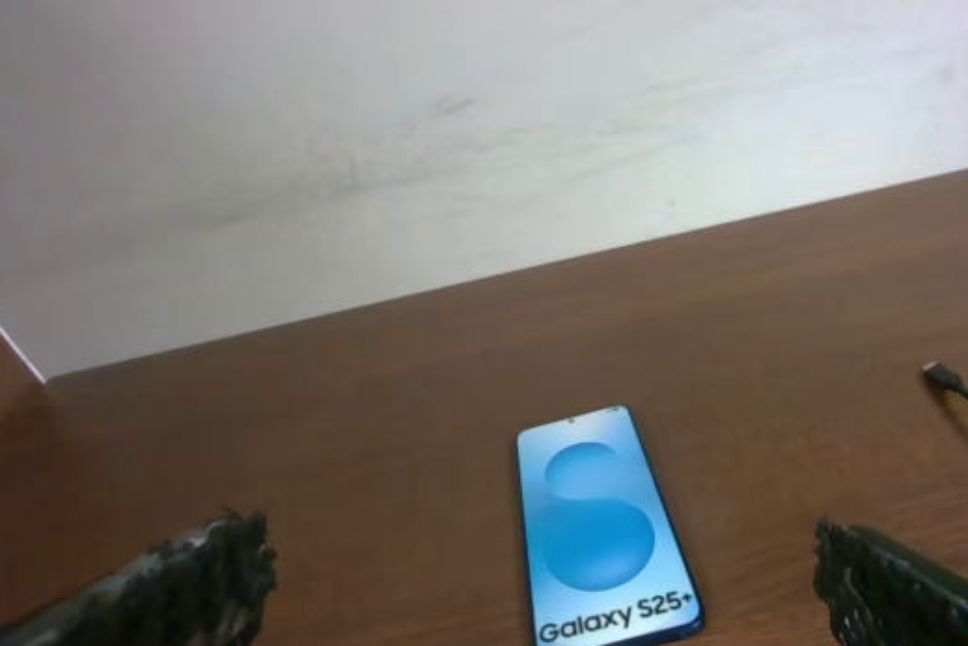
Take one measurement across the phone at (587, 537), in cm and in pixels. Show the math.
Physical size ~ 7.3 cm
Endpoints: (527, 553), (666, 517)
Apparent size = sqrt((666 - 527)**2 + (553 - 517)**2) = 144 px
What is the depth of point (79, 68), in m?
0.51
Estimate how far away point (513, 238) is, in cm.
60.8
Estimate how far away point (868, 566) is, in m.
0.09
